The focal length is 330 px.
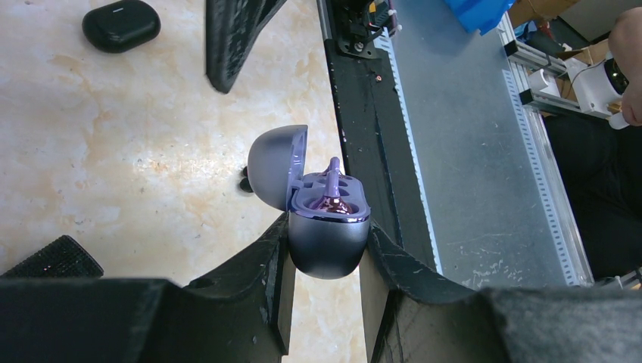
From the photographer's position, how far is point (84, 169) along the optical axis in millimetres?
262

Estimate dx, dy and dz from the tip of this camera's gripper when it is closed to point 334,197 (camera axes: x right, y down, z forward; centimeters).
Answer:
(0.3, -1.4, -4.4)

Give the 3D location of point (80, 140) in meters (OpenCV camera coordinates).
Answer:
(-0.202, -0.034, 0.265)

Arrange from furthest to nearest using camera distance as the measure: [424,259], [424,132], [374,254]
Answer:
[424,132] > [424,259] > [374,254]

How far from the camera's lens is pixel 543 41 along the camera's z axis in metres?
2.64

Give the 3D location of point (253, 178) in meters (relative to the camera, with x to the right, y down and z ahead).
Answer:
(-0.023, -0.001, 0.105)

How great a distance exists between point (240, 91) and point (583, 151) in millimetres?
868

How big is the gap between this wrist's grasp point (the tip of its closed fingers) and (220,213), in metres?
0.19

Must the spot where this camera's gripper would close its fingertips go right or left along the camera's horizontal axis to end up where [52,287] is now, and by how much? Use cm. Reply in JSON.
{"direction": "left", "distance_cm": 2.9}

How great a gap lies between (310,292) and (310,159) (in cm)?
14.7

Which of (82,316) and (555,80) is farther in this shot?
(555,80)

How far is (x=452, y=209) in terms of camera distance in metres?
0.49

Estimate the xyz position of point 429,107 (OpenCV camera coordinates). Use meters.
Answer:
(0.168, -0.122, 0.532)

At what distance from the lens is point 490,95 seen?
0.66 metres

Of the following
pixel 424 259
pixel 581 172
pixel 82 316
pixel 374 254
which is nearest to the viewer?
pixel 82 316

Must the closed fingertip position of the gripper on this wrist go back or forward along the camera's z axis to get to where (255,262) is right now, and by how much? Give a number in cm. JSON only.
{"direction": "back", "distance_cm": 6.1}

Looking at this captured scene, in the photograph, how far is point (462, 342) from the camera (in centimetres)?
3.6

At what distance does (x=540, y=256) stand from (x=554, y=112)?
0.41 m

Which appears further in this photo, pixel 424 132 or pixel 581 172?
pixel 581 172

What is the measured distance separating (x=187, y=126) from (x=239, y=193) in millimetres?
82

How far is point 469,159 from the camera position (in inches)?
21.77

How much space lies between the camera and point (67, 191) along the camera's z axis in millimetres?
252

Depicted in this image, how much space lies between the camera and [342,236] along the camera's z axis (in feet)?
0.33

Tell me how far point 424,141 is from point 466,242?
0.16 m

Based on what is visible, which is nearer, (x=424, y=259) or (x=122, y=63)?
(x=122, y=63)

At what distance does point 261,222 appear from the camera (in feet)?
1.08

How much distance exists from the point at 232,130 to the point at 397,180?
0.740 feet
